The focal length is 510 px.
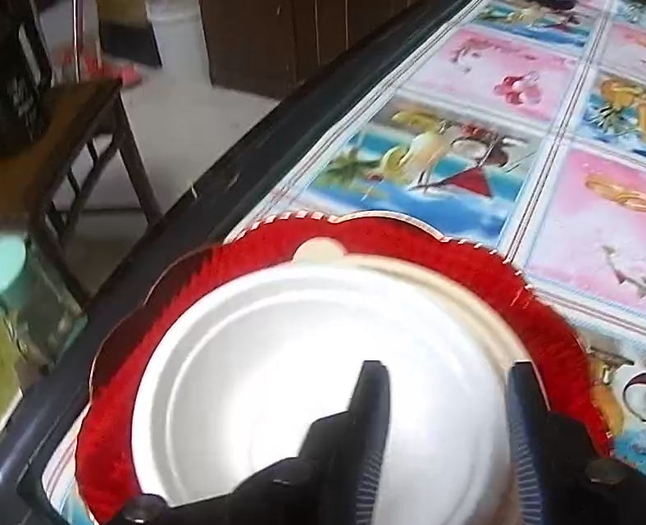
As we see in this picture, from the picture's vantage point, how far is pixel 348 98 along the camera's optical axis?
1.213 ft

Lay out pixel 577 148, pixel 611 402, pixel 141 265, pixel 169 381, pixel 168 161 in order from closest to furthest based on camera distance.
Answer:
pixel 169 381, pixel 611 402, pixel 141 265, pixel 577 148, pixel 168 161

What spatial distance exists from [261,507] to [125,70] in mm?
2180

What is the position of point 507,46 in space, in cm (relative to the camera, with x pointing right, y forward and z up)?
(16.3, 41.7, 20.3)

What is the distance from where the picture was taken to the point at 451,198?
29.3cm

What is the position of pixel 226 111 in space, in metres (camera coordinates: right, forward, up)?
(-0.342, 1.642, 0.496)

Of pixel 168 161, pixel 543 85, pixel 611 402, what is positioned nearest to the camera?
pixel 611 402

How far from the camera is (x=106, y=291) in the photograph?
0.275 metres

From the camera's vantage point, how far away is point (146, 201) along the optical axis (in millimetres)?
1196

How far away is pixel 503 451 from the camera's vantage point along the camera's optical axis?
14.2 centimetres

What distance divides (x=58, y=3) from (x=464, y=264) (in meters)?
3.503

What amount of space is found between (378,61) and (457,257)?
260 millimetres

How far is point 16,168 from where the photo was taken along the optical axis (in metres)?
0.796

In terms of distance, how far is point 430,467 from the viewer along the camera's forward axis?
0.501ft

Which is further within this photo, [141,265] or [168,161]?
[168,161]

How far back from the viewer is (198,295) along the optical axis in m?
0.208

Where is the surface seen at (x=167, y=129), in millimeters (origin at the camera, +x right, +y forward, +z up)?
(-543, 1621, 435)

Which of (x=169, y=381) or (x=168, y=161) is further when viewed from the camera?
(x=168, y=161)

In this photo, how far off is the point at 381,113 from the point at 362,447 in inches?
11.78

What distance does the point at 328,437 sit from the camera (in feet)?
0.310

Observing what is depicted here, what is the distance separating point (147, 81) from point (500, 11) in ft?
5.593

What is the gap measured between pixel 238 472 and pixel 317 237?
0.344ft
